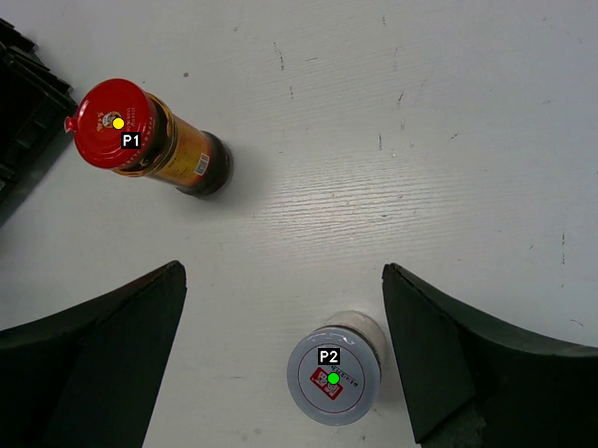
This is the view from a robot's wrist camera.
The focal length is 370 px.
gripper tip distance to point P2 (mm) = 122
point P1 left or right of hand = left
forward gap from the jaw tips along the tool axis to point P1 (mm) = 135
